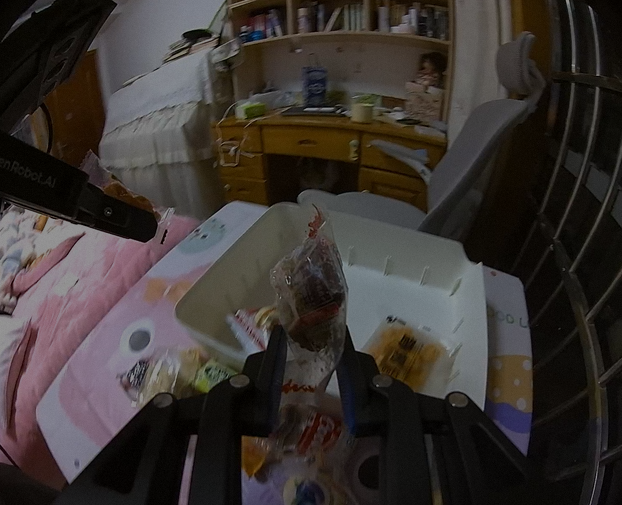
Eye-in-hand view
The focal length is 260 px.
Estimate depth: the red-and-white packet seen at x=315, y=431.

about 8.1 inches

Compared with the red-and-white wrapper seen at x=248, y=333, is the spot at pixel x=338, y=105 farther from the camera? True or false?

true

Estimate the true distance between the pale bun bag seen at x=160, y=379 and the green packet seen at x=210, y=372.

about 2.3 inches

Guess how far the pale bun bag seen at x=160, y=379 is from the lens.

about 8.4 inches

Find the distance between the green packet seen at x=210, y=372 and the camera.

about 9.3 inches

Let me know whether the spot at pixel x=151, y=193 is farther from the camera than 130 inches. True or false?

false

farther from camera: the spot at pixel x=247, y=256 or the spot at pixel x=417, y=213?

the spot at pixel x=417, y=213

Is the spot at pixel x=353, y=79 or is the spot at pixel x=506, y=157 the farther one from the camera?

the spot at pixel x=353, y=79

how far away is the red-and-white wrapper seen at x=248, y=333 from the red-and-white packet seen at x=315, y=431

about 4.9 inches

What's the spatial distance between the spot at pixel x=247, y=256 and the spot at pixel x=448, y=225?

about 18.2 inches

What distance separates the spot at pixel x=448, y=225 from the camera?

about 21.2 inches

